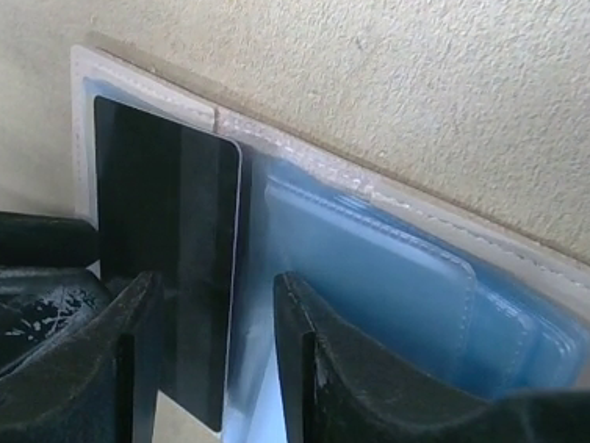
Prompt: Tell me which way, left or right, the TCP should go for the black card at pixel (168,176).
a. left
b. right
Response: a

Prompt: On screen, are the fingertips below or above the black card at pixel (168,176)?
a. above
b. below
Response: b

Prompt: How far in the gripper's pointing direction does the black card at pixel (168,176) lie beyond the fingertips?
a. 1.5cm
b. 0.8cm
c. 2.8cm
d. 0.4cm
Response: c

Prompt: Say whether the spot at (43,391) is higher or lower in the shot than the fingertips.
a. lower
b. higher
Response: a

